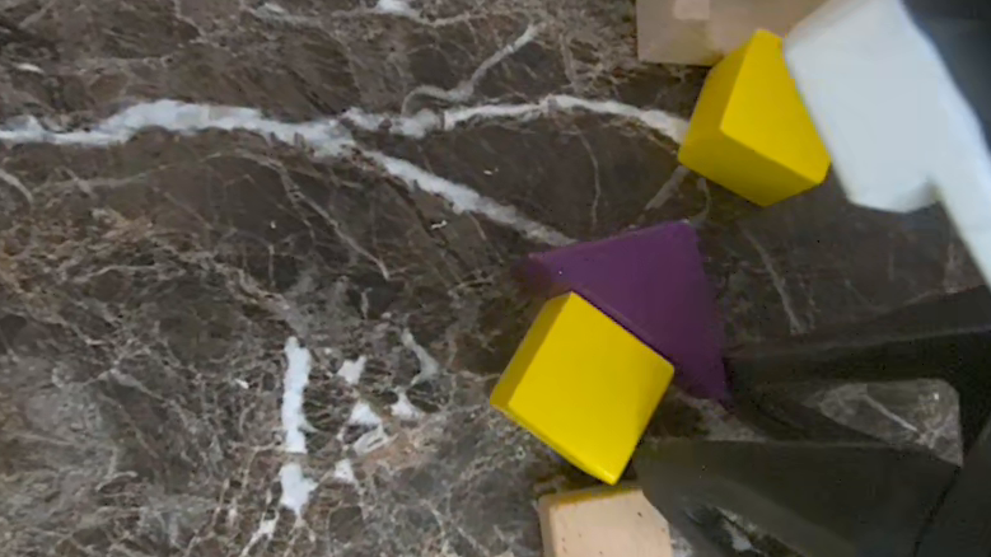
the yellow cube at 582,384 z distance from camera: 197mm
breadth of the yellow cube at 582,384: 34mm
